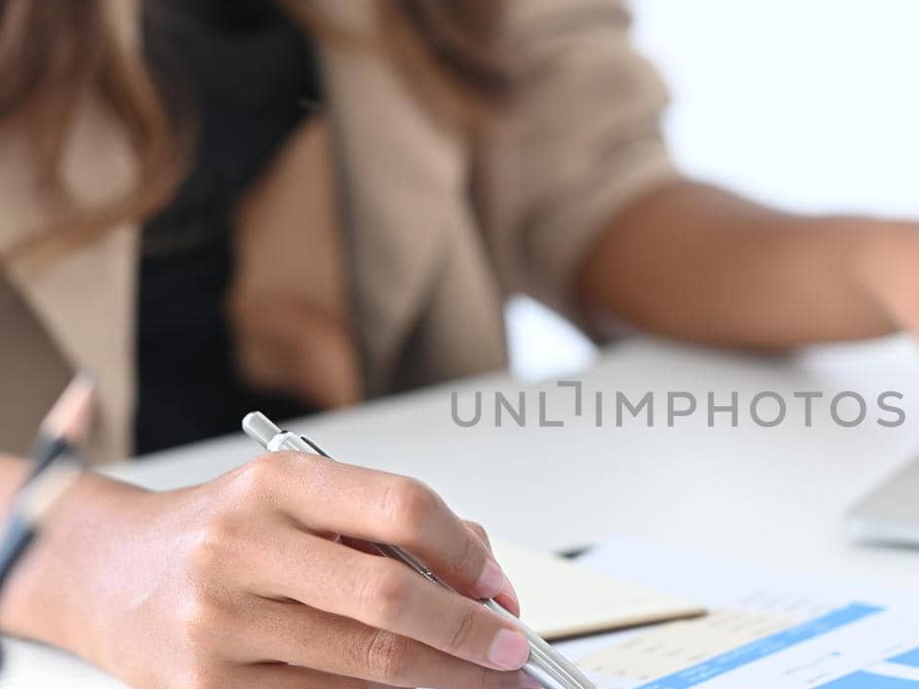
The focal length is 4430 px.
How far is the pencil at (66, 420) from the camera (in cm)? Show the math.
Edge pixels: (81, 375), (54, 469)
Real span parallel to the image plane ≈ 2.0 cm
Apparent span = √((81 - 54)² + (469 - 375)²) = 98 px
Distance = focal length × real span / apparent span = 4430 × 2.0 / 98 = 90.4 cm
